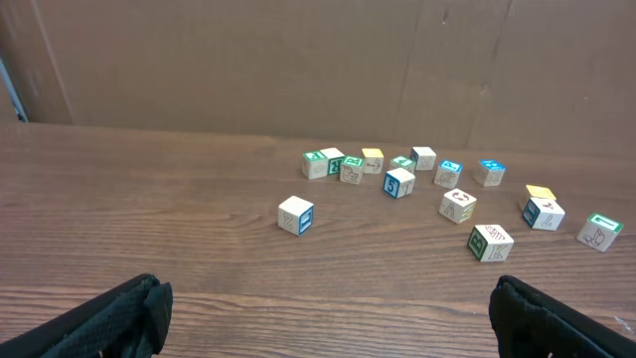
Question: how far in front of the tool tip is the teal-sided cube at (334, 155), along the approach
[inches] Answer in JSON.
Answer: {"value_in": 15.1}

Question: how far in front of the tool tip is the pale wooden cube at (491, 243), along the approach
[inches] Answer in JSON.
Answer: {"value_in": 8.1}

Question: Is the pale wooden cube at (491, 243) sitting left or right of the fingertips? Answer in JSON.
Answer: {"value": "right"}

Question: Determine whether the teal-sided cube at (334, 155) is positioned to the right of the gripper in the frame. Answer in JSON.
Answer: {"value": true}

